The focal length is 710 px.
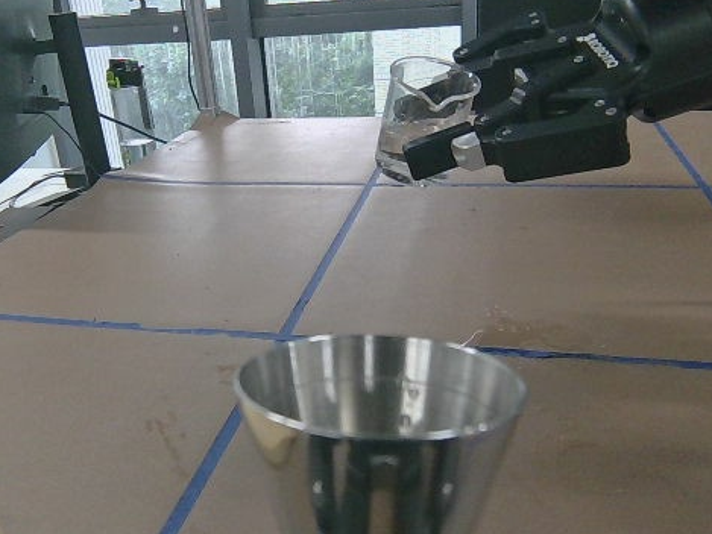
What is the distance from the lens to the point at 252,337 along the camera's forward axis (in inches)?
22.92

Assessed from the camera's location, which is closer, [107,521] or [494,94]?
[494,94]

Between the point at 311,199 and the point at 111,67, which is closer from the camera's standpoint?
the point at 311,199

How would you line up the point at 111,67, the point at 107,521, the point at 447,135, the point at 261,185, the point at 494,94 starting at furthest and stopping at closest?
the point at 111,67 → the point at 261,185 → the point at 107,521 → the point at 494,94 → the point at 447,135

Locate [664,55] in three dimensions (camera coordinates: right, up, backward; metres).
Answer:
(0.140, 0.097, -0.328)

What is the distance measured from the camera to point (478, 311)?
0.605m

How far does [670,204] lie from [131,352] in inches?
23.88

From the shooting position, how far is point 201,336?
588mm

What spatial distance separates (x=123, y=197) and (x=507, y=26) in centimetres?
68.2

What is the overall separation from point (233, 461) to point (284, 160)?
69.2 cm

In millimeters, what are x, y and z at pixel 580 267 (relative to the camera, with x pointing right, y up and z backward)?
(209, 0, -673)

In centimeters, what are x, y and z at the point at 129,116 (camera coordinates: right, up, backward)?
(-42.0, 28.1, -128.5)

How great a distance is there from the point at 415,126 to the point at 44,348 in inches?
15.61

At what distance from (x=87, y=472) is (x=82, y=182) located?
93.7cm

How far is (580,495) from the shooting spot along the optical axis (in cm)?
40.4

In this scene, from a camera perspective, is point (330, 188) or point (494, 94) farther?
point (330, 188)

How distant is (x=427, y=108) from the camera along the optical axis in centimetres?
34.4

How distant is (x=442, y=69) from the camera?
0.353 metres

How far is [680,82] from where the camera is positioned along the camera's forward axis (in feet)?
1.096

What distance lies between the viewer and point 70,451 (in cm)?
45.5

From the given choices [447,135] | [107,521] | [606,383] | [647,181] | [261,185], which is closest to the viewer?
[447,135]

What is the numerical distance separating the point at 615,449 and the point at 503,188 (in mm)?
497

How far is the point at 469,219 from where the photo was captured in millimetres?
803
